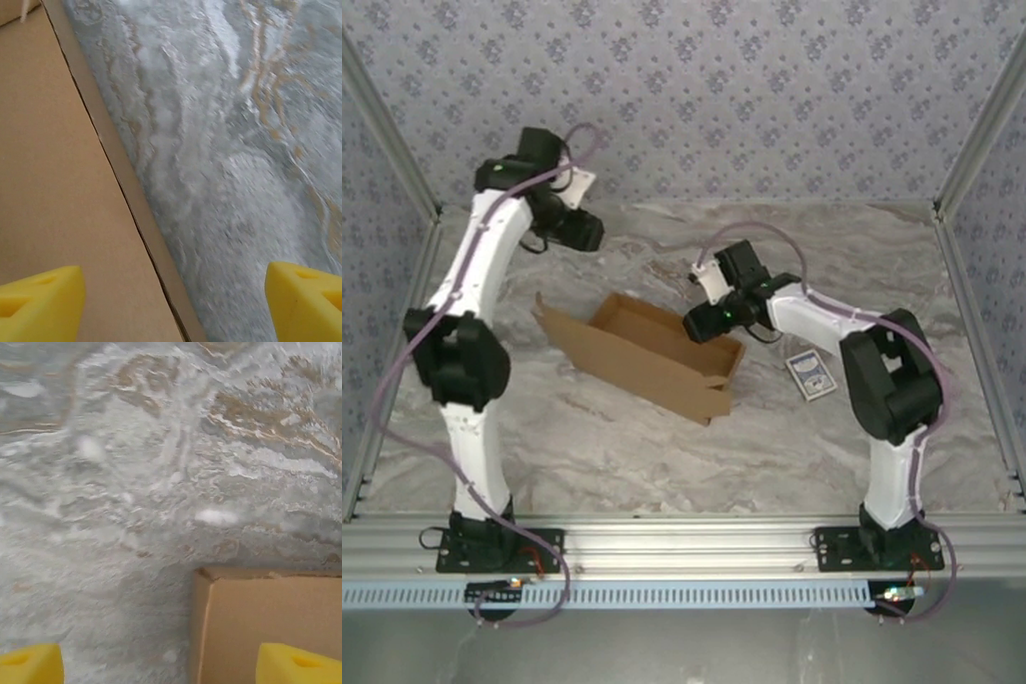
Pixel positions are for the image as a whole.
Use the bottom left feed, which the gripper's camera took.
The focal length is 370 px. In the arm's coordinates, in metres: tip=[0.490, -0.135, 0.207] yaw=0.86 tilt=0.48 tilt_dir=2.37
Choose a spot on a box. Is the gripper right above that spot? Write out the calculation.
Box: at (317, 628)
Where the gripper would land: (152, 580)
Gap right in the picture ≈ 0.127 m
Gap up in the picture ≈ -0.037 m
Picture right, in the arm's axes = (cos(yaw), sin(yaw)) = (cos(0.86), sin(0.86)) = (0.652, 0.758)
Picture up, in the arm's axes = (-sin(yaw), cos(yaw)) = (-0.758, 0.652)
Move = gap right × picture right + gap up × picture up = 0.127 × (0.652, 0.758) + (-0.037) × (-0.758, 0.652) = (0.111, 0.072) m
Goal = tip + move = (0.490, -0.135) + (0.111, 0.072) = (0.601, -0.063) m
Distance to move = √(0.111² + 0.072²) = 0.132 m
Lined up (within 0.02 m)? 0.132 ≥ 0.02, so no
